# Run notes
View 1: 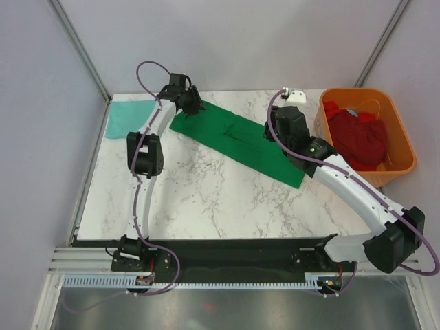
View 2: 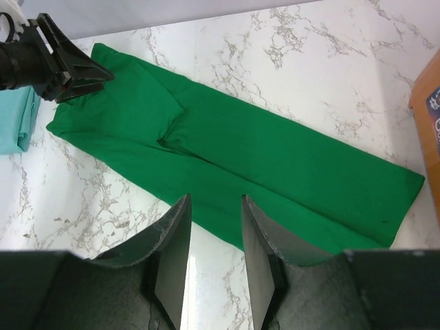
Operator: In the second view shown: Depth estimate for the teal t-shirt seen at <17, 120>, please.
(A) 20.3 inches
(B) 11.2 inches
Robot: A
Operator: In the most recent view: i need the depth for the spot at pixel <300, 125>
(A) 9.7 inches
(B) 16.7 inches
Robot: B
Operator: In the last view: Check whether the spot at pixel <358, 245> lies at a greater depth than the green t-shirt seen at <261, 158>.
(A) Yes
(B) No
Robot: B
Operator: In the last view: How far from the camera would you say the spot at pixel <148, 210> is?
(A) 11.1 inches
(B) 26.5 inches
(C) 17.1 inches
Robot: C
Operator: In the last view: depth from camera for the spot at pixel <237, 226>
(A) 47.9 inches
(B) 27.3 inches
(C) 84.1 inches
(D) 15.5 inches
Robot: D
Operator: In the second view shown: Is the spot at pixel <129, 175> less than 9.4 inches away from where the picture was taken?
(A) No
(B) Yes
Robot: A
